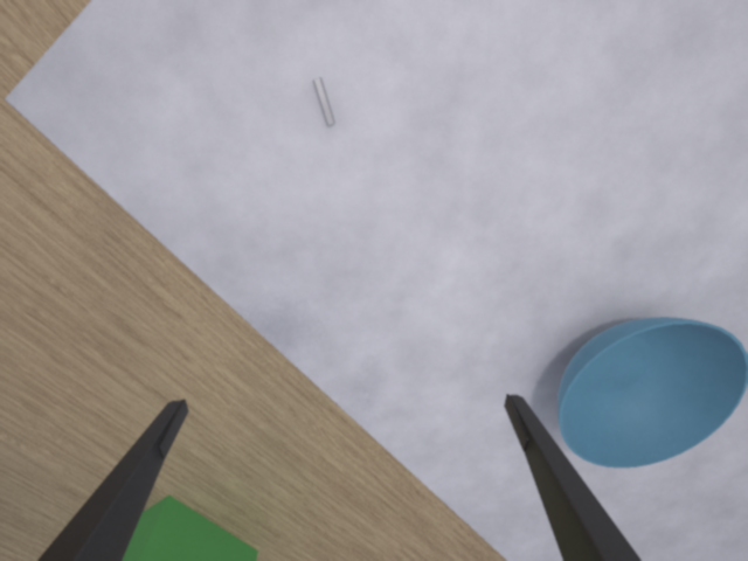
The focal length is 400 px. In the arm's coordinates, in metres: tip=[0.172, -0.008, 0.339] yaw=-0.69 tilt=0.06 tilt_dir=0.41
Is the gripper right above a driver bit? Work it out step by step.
Driver bit: at (324, 101)
Where the gripper would land: (349, 197)
Offset right in the image ≈ -0.018 m
Offset up in the image ≈ 0.078 m
Image right, in the arm's axes = (cos(yaw), sin(yaw)) = (cos(-0.69), sin(-0.69)) = (0.771, -0.637)
Image up, in the arm's axes = (-sin(yaw), cos(yaw)) = (0.637, 0.771)
Move = offset right × image right + offset up × image up = -0.018 × (0.771, -0.637) + 0.078 × (0.637, 0.771) = (0.036, 0.072) m
Goal = tip + move = (0.172, -0.008) + (0.036, 0.072) = (0.208, 0.064) m
Distance to move = √(0.036² + 0.072²) = 0.080 m
Lined up (within 0.02 m)? 0.080 ≥ 0.02, so no
